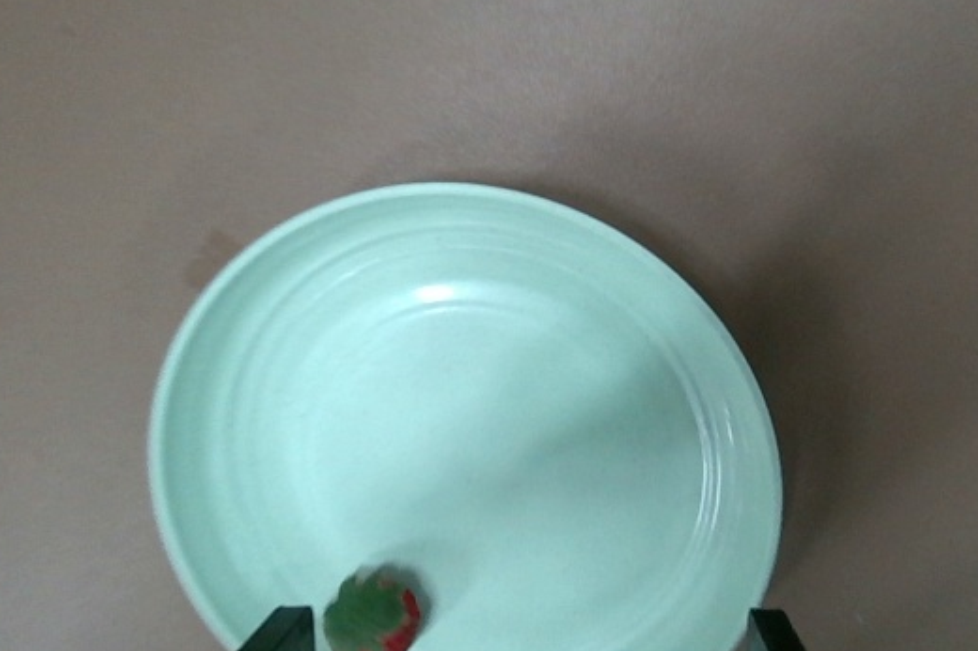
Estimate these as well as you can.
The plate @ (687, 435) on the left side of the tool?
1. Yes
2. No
2. No

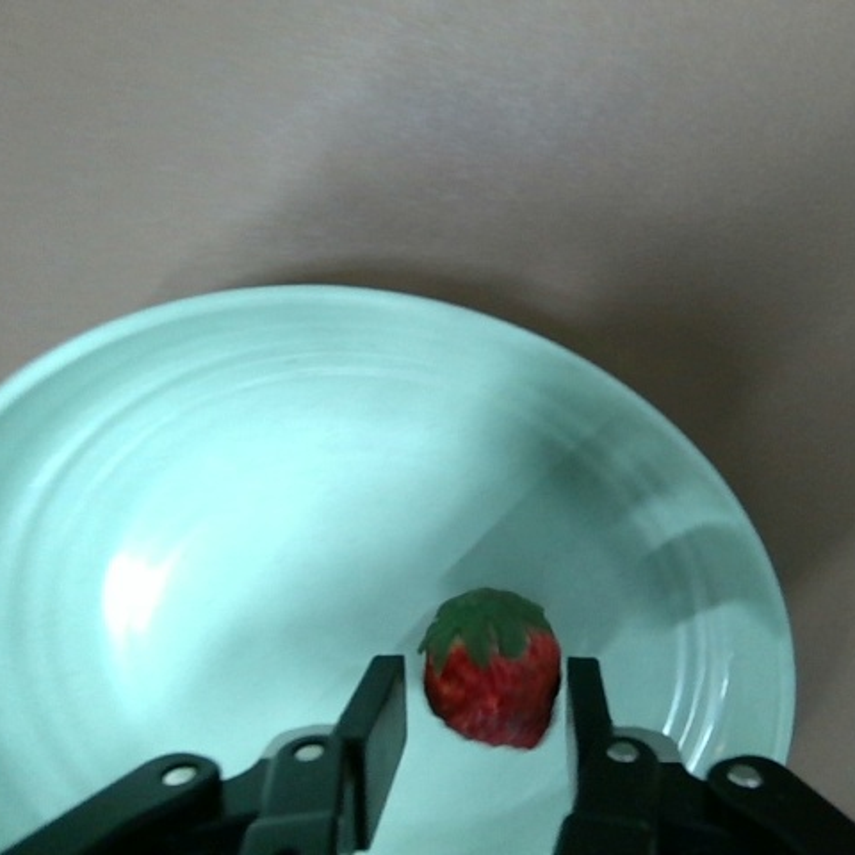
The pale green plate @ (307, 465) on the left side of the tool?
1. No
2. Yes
2. Yes

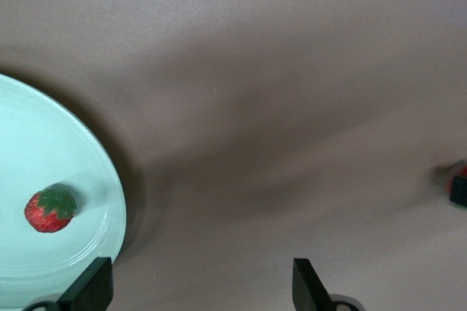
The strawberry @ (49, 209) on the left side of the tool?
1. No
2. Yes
2. Yes

